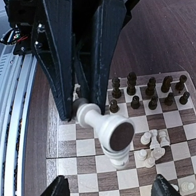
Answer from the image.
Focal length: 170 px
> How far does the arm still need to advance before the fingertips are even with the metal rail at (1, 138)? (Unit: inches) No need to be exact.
7 in
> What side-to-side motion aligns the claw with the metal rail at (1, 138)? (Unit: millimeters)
221 mm left
